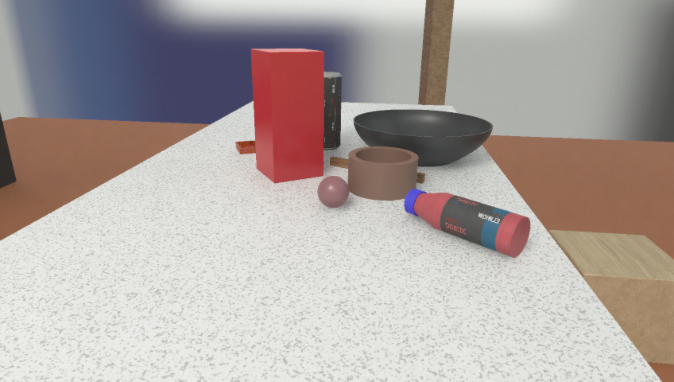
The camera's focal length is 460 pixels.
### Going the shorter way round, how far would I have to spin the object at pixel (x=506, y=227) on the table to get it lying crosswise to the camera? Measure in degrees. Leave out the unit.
46

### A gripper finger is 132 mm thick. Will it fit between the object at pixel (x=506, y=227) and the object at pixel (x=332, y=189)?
No.

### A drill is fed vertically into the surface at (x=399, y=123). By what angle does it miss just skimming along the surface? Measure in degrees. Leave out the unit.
38

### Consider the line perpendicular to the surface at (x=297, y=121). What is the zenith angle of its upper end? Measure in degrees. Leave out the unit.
90

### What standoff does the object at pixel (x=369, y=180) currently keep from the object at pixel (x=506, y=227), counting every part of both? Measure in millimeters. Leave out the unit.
51

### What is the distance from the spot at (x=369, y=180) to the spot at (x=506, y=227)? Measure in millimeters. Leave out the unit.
201

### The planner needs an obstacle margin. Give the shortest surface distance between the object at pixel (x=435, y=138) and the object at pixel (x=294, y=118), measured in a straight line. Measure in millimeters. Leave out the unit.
83

